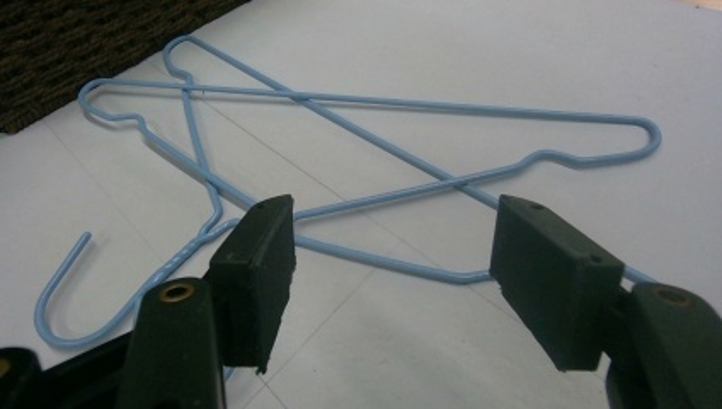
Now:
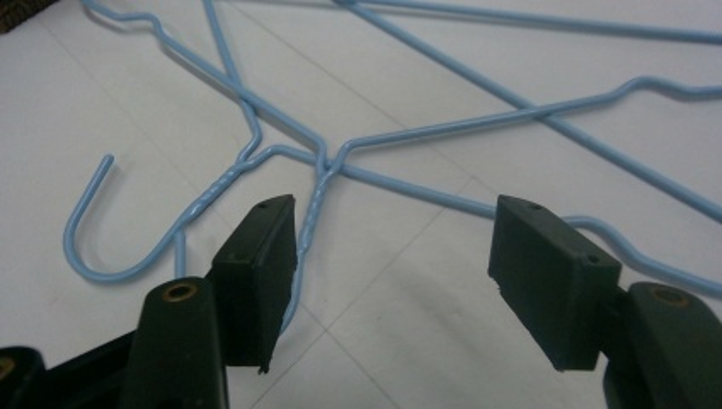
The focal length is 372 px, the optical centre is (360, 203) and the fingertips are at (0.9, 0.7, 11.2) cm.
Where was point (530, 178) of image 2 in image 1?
[451, 238]
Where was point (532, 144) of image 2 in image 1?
[452, 209]
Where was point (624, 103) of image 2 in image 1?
[528, 172]
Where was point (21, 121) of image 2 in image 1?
[15, 207]
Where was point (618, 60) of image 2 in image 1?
[521, 137]
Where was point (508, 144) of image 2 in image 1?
[432, 210]
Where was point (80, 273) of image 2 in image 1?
[47, 340]
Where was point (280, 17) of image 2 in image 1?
[246, 113]
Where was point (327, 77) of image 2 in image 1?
[282, 160]
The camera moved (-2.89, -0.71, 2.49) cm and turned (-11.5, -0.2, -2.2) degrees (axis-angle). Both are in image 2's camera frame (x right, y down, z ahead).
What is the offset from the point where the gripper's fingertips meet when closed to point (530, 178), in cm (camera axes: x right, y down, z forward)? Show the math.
Match in image 1: (451, 238)
Lens distortion: small
Corrected for the turn = (451, 238) rotated by (11.5, 0.2, 2.2) degrees = (452, 167)
Shift in x = 452 − 530 = -78 px
Pixels from centre = 452 − 360 = 92 px
Depth = (focal length × move right − pixels from centre × move ahead) ÷ shift = (372 × (-2.89) − 92 × 2.49) ÷ (-78) = (-1075.08 − 229.08) ÷ (-78) = -1304.16 ÷ (-78) = 16.7 cm
Right of the camera = (x − centre x) × depth ÷ focal length = (530 − 360) × 16.7 ÷ 372 = 7.6 cm
Down from the camera = (y − centre y) × depth ÷ focal length = (178 − 203) × 16.7 ÷ 372 = -1.1 cm
Offset = (right, down, depth) − fingertips = (7.6, -1.1, 16.7) − (0.9, 0.7, 11.2) = (6.7, -1.8, 5.5) cm
Between the fingers? no
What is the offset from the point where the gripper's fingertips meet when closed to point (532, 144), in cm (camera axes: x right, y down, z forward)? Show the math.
Match in image 1: (452, 209)
Lens distortion: small
Corrected for the turn = (452, 209) rotated by (11.5, 0.2, 2.2) degrees = (456, 137)
Shift in x = 456 − 532 = -76 px
Pixels from centre = 456 − 360 = 96 px
Depth = (focal length × move right − pixels from centre × move ahead) ÷ shift = (372 × (-2.89) − 96 × 2.49) ÷ (-76) = (-1075.08 − 239.04) ÷ (-76) = -1314.12 ÷ (-76) = 17.3 cm
Right of the camera = (x − centre x) × depth ÷ focal length = (532 − 360) × 17.3 ÷ 372 = 8.0 cm
Down from the camera = (y − centre y) × depth ÷ focal length = (144 − 203) × 17.3 ÷ 372 = -2.7 cm
Offset = (right, down, depth) − fingertips = (8.0, -2.7, 17.3) − (0.9, 0.7, 11.2) = (7.1, -3.4, 6.1) cm
Between the fingers? no
